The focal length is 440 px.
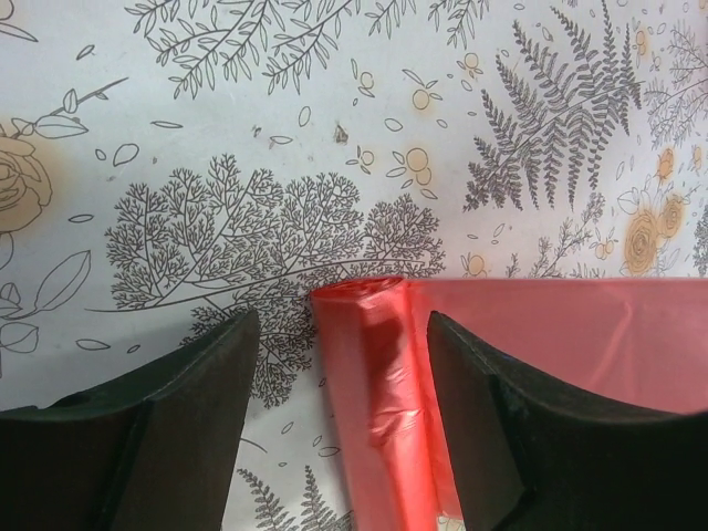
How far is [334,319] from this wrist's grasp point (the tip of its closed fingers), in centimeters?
0.7

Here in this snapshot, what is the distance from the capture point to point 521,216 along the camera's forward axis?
0.22 meters

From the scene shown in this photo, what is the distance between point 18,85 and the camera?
0.11 meters

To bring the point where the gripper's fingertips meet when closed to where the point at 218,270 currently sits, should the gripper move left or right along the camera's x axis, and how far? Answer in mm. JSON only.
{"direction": "left", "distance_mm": 41}

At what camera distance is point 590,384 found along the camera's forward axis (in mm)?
156

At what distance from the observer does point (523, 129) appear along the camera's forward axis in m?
0.21

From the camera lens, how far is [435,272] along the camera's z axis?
0.19m

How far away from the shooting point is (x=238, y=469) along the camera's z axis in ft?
0.52

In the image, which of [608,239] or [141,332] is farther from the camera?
[608,239]

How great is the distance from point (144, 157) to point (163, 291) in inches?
1.62

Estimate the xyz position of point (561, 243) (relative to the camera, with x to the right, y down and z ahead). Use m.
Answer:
(0.119, -0.014, 0.238)

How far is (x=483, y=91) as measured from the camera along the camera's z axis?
19.3cm

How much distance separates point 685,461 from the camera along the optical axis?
4.1 centimetres

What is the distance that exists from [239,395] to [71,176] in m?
0.08

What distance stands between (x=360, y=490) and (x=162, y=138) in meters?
0.15

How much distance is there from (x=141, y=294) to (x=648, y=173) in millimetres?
302

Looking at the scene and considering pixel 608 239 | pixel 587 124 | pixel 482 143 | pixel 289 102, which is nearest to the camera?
pixel 289 102

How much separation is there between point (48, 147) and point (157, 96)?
0.03 meters

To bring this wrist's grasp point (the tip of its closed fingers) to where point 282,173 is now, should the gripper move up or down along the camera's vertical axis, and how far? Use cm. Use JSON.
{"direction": "up", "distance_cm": 5.1}

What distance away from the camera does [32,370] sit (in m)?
0.12

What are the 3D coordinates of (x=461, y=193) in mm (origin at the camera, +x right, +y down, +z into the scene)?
(52, -34, 195)

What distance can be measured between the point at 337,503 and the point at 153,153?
155 mm

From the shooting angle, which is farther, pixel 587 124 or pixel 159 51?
pixel 587 124

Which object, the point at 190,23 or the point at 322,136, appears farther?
the point at 322,136

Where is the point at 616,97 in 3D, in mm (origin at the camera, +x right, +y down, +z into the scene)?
(156, -98, 246)

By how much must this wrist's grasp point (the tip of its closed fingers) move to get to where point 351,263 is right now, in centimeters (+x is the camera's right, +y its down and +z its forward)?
(0.4, -2.0, 2.1)

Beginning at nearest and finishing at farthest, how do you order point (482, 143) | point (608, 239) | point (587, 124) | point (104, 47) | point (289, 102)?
point (104, 47), point (289, 102), point (482, 143), point (587, 124), point (608, 239)
